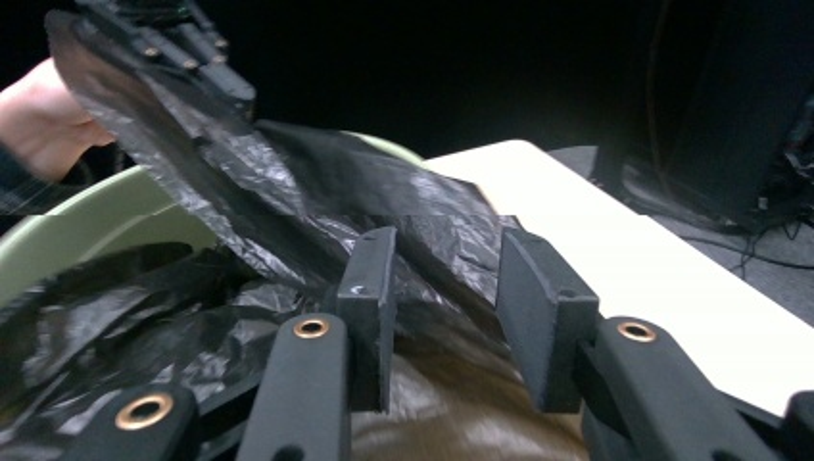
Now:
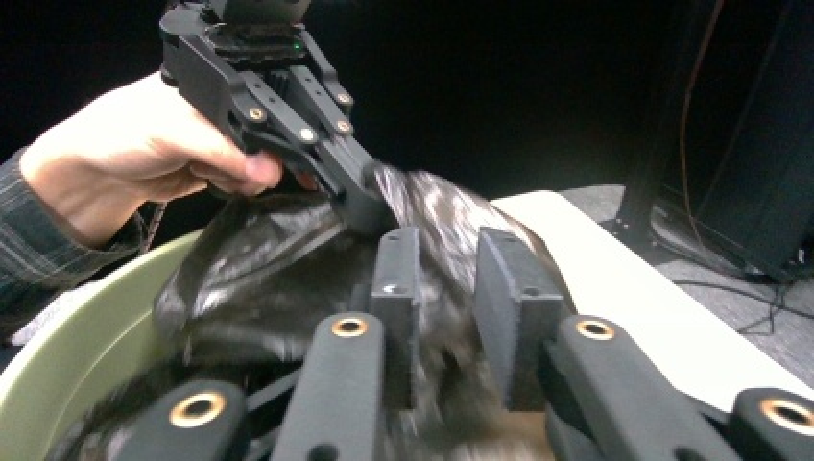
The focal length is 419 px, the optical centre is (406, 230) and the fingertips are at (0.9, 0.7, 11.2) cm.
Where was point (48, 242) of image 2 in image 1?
[13, 181]
